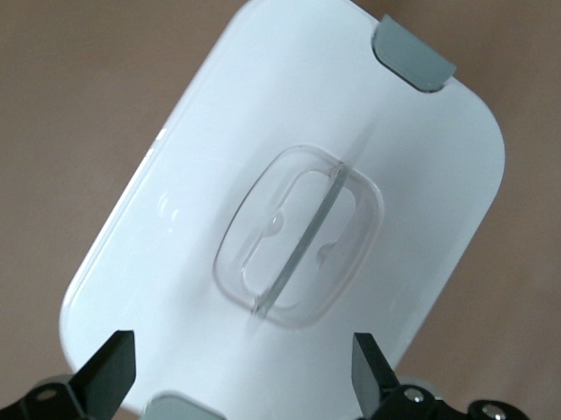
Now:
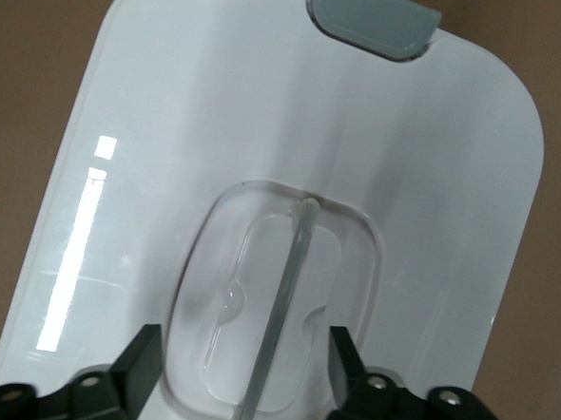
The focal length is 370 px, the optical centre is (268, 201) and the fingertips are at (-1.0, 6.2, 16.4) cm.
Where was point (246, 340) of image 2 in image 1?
[277, 252]
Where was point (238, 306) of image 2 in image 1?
[277, 227]
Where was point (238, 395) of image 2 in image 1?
[262, 290]
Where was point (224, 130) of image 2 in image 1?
[297, 108]
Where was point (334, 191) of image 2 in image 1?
[360, 166]
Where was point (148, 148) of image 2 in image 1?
[243, 110]
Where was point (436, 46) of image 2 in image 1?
[448, 87]
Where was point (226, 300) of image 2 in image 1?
[270, 222]
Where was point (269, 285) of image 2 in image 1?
[303, 219]
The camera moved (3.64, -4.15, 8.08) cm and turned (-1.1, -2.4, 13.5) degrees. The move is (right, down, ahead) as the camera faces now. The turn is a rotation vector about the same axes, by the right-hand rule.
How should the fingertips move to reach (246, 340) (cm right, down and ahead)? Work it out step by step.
Match in image 1: (277, 252)
Lens distortion: small
Without the rotation = (277, 252) rotated by (1.1, 2.4, -13.5) degrees = (303, 240)
Disparity in y = 240 - 340 = -100 px
Pixels from centre = 240 - 201 = 39 px
Depth = (focal length × move down - pixels from centre × move ahead) / disparity = (370 × (-4.15) - 39 × 8.08) / (-100) = (-1535.5 - 315.12) / (-100) = -1850.62 / (-100) = 18.5 cm
Right of the camera = (x - centre x) × depth / focal length = (246 - 268) × 18.5 / 370 = -1.1 cm
Down from the camera = (y - centre y) × depth / focal length = (340 - 201) × 18.5 / 370 = 7.0 cm
From the fingertips = (right, down, depth) - fingertips = (-1.1, 7.0, 18.5) - (-1.0, 6.2, 16.4) = (-0.1, 0.8, 2.1) cm
Between the fingers? no
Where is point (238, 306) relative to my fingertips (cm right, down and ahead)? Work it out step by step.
Match in image 1: (277, 227)
Lens distortion: small
Without the rotation = (277, 227) rotated by (1.1, 2.4, -13.5) degrees = (297, 215)
Disparity in y = 215 - 306 = -91 px
Pixels from centre = 215 - 201 = 14 px
Depth = (focal length × move down - pixels from centre × move ahead) / disparity = (370 × (-4.15) - 14 × 8.08) / (-91) = (-1535.5 - 113.12) / (-91) = -1648.62 / (-91) = 18.1 cm
Right of the camera = (x - centre x) × depth / focal length = (238 - 268) × 18.1 / 370 = -1.5 cm
Down from the camera = (y - centre y) × depth / focal length = (306 - 201) × 18.1 / 370 = 5.1 cm
From the fingertips = (right, down, depth) - fingertips = (-1.5, 5.1, 18.1) - (-1.0, 6.2, 16.4) = (-0.5, -1.1, 1.7) cm
Between the fingers? no
